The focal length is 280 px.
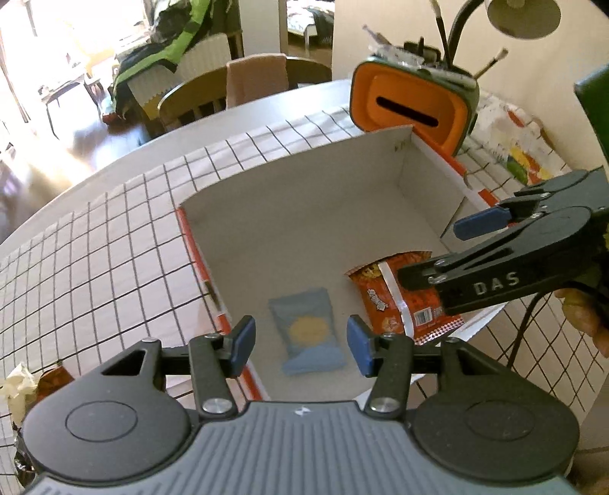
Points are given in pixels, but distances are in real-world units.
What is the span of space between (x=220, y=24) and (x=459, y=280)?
6.779 ft

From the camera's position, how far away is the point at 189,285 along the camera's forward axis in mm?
311

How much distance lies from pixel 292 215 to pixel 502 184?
38.2 centimetres

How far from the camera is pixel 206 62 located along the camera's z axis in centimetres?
143.9

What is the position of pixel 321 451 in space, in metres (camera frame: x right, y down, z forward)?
(0.004, 0.038, 0.045)

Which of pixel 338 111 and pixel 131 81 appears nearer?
pixel 338 111

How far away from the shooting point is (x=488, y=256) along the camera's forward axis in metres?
0.111

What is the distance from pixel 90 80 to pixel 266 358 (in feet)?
12.810

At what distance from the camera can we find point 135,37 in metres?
2.417

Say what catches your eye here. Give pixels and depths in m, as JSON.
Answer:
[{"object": "blue snack packet", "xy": [308, 335], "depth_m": 0.271}, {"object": "red snack packet", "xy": [396, 300], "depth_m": 0.261}, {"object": "open white cardboard box", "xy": [304, 182], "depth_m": 0.298}, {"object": "table", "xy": [114, 167], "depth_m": 0.433}]

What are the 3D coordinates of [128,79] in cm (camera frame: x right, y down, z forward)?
(-102.8, -102.5, 122.1)

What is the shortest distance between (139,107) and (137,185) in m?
1.562

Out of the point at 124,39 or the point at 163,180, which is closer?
the point at 163,180

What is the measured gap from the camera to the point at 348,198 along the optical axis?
1.149 ft

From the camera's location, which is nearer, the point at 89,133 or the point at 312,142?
the point at 312,142

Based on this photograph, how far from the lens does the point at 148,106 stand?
1475 mm

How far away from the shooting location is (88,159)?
1.771 meters

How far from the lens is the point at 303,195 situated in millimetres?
311
